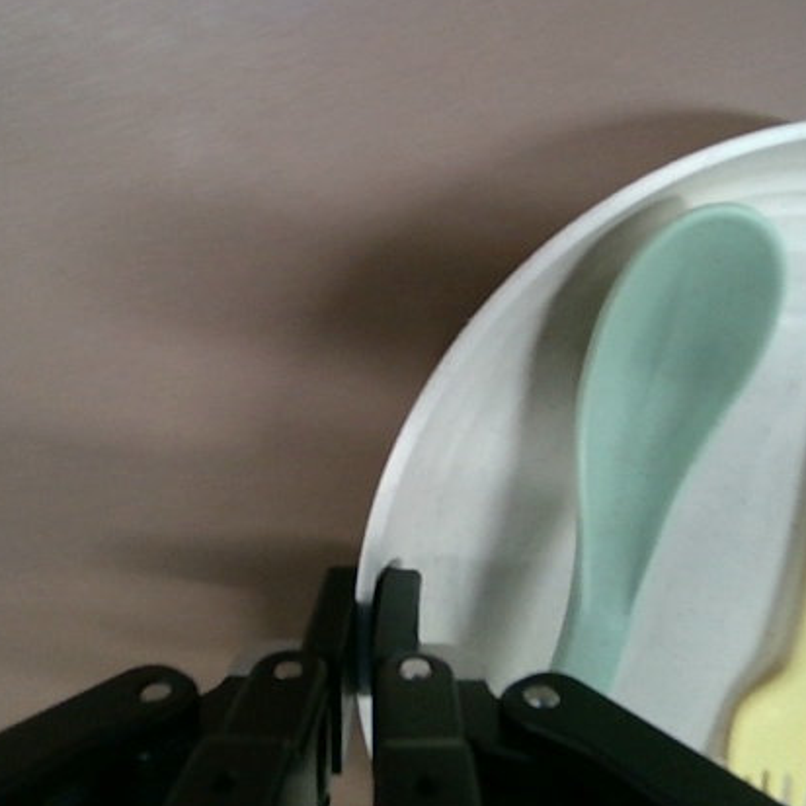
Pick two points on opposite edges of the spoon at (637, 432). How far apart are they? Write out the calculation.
Real span ≈ 8.6 cm
Edge pixels: (574, 573), (740, 207)
Span in the image = √((740 - 574)² + (573 - 207)²) = 402 px
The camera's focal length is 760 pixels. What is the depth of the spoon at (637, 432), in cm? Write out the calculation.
Depth = focal length · real span / span in the image = 760 · 8.6 / 402 = 16.3 cm
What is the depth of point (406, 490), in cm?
15.5
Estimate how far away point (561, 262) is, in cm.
15.3
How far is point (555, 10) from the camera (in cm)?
15.2
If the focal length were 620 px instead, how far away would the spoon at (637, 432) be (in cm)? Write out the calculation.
Depth = focal length · real span / span in the image = 620 · 8.6 / 402 = 13.3 cm
